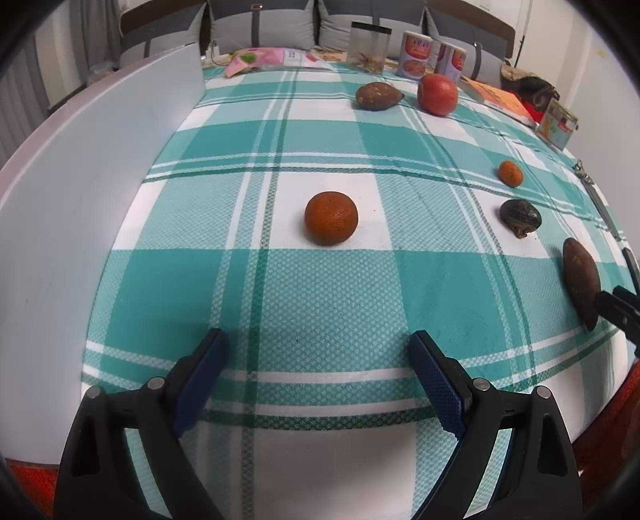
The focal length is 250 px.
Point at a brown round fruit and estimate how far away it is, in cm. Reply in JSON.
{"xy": [330, 213], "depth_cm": 13.3}
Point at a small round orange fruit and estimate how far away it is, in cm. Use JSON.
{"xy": [510, 174], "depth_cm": 19.7}
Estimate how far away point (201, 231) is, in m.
0.153
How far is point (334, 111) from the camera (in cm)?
25.7
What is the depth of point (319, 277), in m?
0.137
